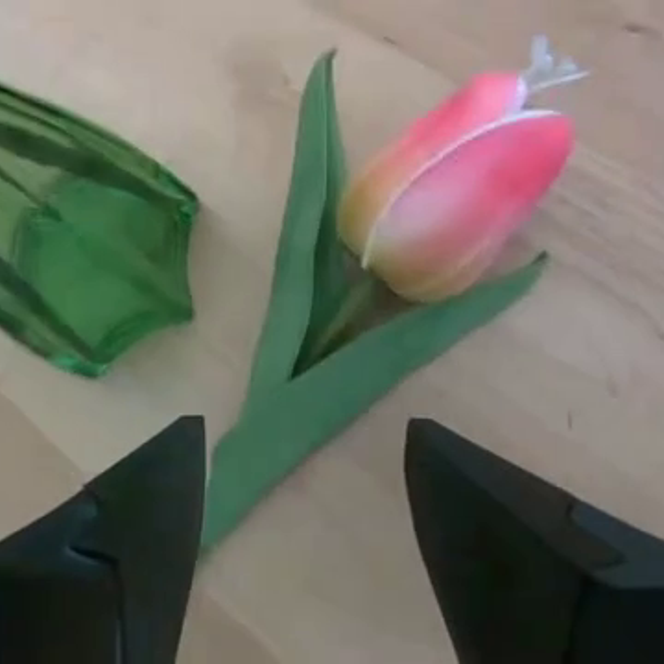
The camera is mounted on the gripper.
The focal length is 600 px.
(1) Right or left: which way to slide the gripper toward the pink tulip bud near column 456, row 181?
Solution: right
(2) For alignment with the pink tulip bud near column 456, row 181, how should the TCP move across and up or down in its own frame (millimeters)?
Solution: 26 mm right / 44 mm up
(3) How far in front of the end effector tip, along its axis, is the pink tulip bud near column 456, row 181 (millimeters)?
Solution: approximately 14 mm
